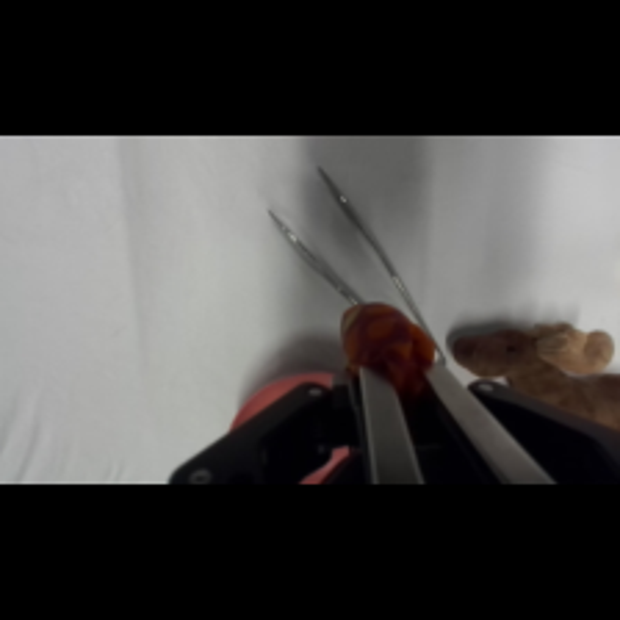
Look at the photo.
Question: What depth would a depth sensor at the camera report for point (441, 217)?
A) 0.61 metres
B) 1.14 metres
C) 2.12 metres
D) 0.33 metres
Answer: D

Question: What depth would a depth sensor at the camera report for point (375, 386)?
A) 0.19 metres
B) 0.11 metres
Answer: B

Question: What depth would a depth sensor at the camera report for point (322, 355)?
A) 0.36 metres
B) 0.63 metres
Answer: A

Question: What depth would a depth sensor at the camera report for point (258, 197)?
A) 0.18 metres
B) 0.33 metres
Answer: B

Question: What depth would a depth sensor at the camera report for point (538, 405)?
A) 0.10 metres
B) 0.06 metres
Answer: A

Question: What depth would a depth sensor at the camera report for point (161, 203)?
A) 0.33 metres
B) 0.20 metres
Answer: A

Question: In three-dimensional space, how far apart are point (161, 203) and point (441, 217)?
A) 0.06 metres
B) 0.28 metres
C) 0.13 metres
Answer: B

